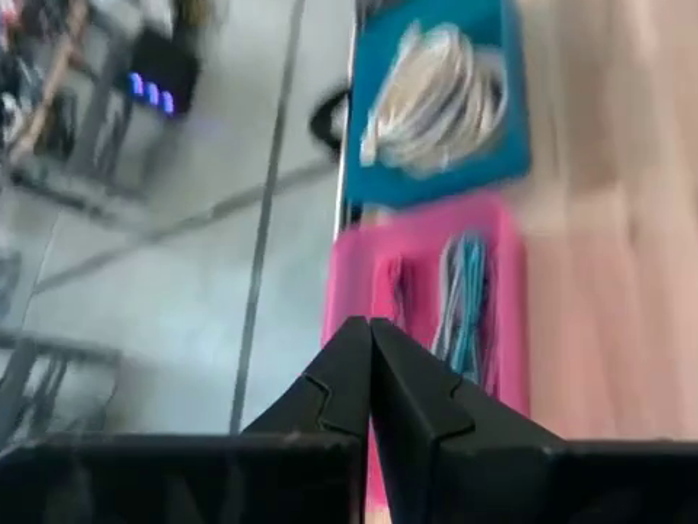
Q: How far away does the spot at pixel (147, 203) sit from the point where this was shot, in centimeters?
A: 340.5 cm
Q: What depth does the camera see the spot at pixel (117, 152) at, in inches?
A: 133.5 in
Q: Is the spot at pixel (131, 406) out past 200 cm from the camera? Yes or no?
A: yes
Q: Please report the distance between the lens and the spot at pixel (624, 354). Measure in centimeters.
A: 36.0 cm
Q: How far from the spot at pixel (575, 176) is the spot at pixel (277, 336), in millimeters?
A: 1707 mm
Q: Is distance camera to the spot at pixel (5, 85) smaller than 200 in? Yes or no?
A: yes
